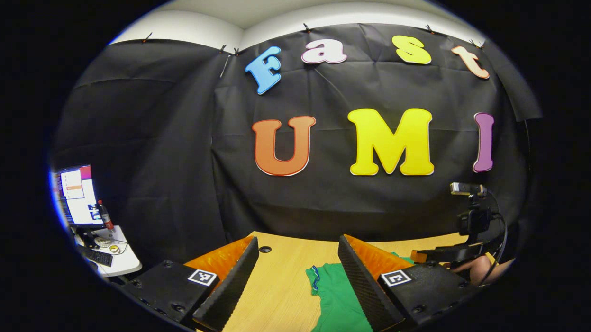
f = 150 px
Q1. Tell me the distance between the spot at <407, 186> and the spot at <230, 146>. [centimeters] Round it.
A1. approximately 81 cm

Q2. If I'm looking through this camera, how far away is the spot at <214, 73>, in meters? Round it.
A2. approximately 0.66 m

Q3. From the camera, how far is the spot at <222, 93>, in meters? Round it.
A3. approximately 0.68 m

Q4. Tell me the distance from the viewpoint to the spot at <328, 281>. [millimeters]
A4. approximately 341 mm

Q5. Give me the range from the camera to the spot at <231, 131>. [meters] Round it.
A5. approximately 0.68 m

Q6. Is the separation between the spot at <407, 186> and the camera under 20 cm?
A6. no

